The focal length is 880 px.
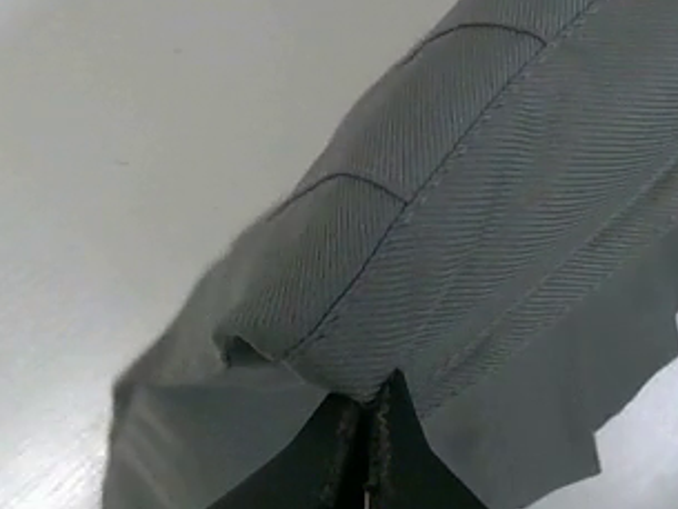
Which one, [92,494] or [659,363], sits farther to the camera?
[659,363]

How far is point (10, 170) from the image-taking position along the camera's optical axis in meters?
0.436

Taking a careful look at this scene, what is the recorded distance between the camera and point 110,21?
457mm

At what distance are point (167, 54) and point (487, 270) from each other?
0.346 metres

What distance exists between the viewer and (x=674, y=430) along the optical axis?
47.3 centimetres

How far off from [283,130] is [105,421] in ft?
0.561

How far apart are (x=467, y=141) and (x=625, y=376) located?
0.362 meters

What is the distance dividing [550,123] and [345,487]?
8.0cm

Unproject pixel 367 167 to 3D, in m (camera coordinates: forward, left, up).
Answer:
(0.141, -0.005, 0.014)

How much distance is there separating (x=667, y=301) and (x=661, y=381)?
45 mm

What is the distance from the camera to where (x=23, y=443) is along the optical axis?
16.33 inches

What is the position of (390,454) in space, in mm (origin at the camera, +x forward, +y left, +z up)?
(103, -6, -24)

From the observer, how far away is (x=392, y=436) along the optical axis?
0.110m

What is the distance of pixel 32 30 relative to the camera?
44.9 centimetres

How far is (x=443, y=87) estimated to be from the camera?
0.480ft

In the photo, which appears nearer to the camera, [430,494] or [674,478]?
[430,494]

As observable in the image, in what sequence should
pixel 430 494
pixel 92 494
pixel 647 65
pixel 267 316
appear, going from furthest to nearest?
pixel 92 494
pixel 647 65
pixel 267 316
pixel 430 494

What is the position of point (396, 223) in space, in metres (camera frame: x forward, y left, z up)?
(0.138, -0.009, 0.005)

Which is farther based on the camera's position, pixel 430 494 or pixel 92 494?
pixel 92 494

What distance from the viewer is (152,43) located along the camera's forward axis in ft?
1.504

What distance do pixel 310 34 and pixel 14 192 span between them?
17.1cm

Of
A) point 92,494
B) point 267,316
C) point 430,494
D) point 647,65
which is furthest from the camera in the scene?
point 92,494

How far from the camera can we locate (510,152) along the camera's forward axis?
0.146 metres
